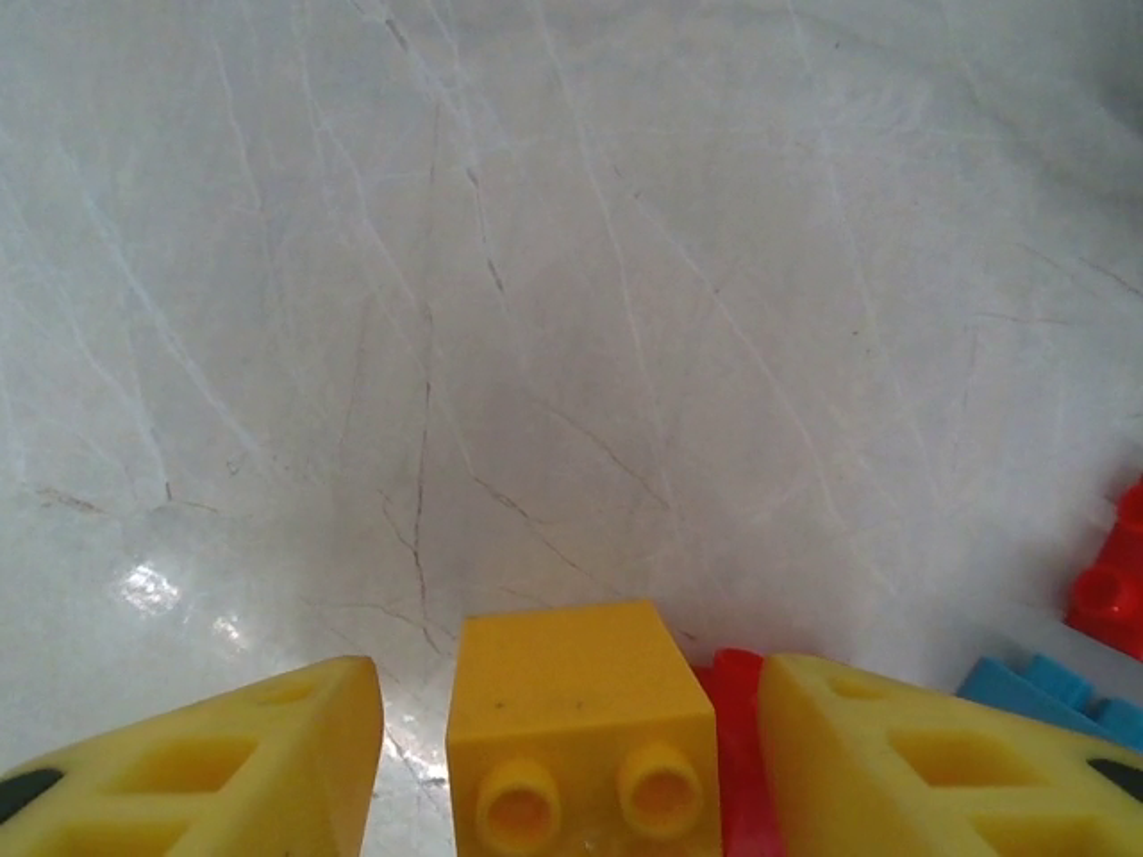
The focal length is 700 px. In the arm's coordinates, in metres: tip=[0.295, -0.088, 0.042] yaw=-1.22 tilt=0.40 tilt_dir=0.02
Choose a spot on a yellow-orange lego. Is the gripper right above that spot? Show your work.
Yellow-orange lego: pixel (581, 718)
Going straight down, the gripper lands at: (567, 695)
Offset right in the picture ~ 0.000 m
Offset up in the picture ~ 0.002 m
Picture right, in the arm's axes = (cos(yaw), sin(yaw)) = (cos(-1.22), sin(-1.22)) = (0.344, -0.939)
Picture up, in the arm's axes = (-sin(yaw), cos(yaw)) = (0.939, 0.344)
Move = offset right * picture right + offset up * picture up = 0.000 * (0.344, -0.939) + 0.002 * (0.939, 0.344) = (0.002, 0.001) m
New position = tip + move = (0.295, -0.088) + (0.002, 0.001) = (0.297, -0.087) m
Distance to move = sqrt(0.002**2 + 0.001**2) = 0.002 m
Lined up (within 0.02 m)? 0.002 < 0.02, so yes
